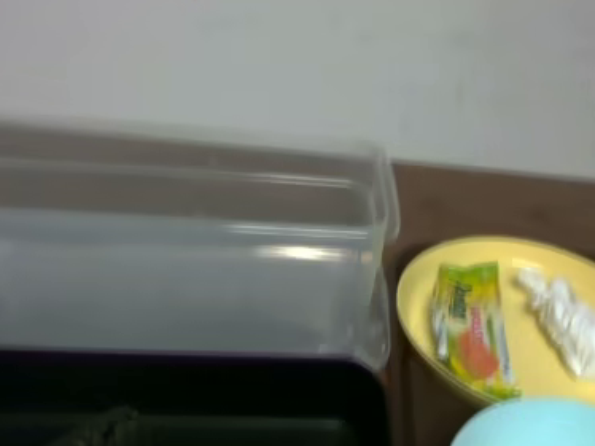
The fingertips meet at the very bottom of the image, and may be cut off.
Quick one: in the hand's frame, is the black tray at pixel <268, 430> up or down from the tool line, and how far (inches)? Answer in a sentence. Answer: In the gripper's frame, the vertical correction needed to align with the black tray at pixel <268, 430> is 5.5 inches down.
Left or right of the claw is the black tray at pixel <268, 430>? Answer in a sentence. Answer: To grasp the black tray at pixel <268, 430>, the jaws have to slide left.
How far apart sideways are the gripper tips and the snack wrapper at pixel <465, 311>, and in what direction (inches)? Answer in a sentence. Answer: To line the gripper up with the snack wrapper at pixel <465, 311>, it needs to move 2.5 inches right.
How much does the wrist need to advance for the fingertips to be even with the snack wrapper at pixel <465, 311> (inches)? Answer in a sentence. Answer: Measured along the approach axis, the fingertips are short of the snack wrapper at pixel <465, 311> by 9.4 inches.
